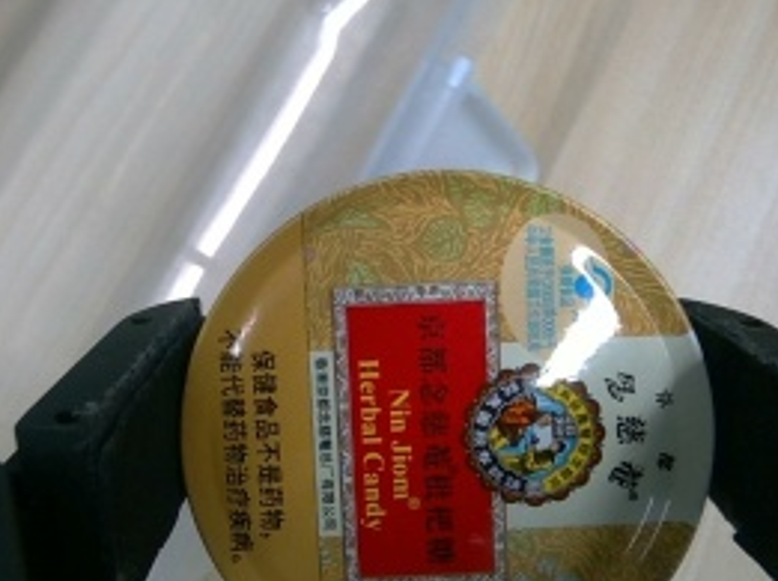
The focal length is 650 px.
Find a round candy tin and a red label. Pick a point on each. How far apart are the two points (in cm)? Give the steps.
Round candy tin: at (445, 439), depth ≈ 7.8 cm
Red label: at (415, 341), depth ≈ 7.8 cm
Difference in the image plane ≈ 1.2 cm
Depth difference = 7.8 - 7.8 = 0.0 cm
Straight-line distance = √(difference in the image plane² + depth difference²) = √(1.2² + 0.0²) = 1.2 cm
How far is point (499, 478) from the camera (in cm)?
7.8
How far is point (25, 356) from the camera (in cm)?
24.7
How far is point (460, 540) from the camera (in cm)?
7.8
